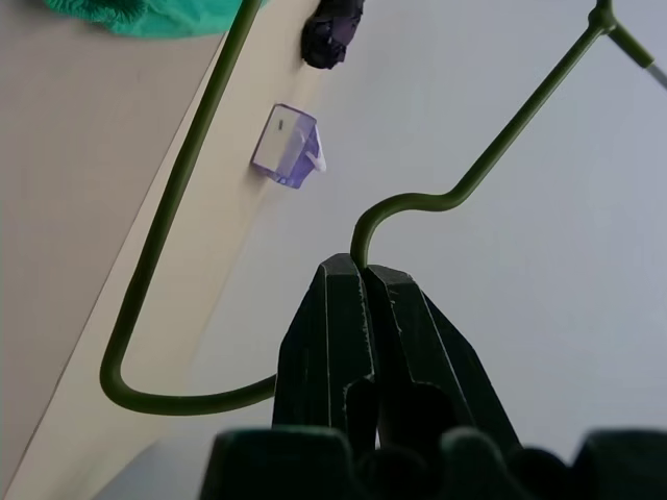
What's the z-distance of the spot at (154, 405) from the camera?
Options: 9.2 cm | 4.6 cm
Answer: 9.2 cm
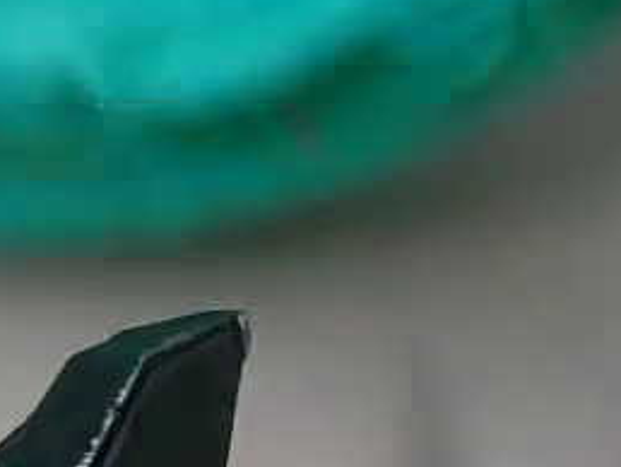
What's the z-distance of the spot at (97, 92) from the camera?
Options: 16.6 cm | 9.0 cm
Answer: 16.6 cm
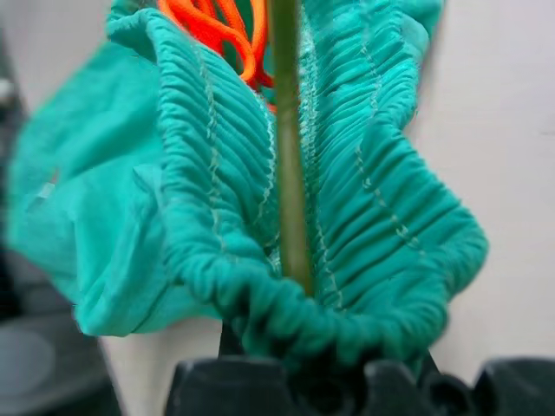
What's the z-distance of the spot at (481, 119) from the camera?
Options: 32.7 cm | 21.8 cm
Answer: 21.8 cm
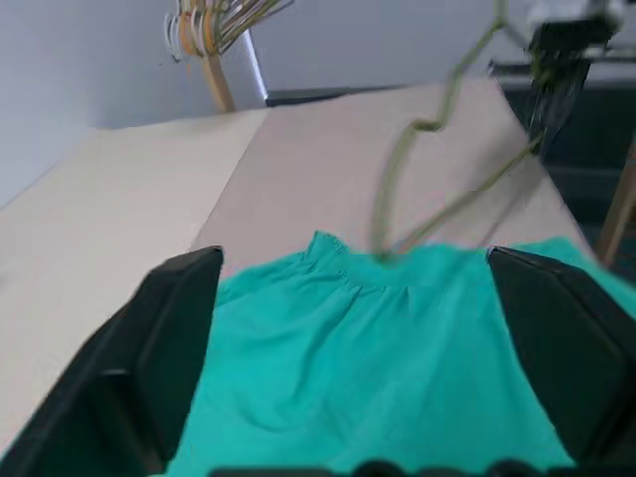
What's the z-distance of the spot at (431, 373) from the camera?
Options: 68.1 cm | 41.2 cm | 24.9 cm
Answer: 24.9 cm
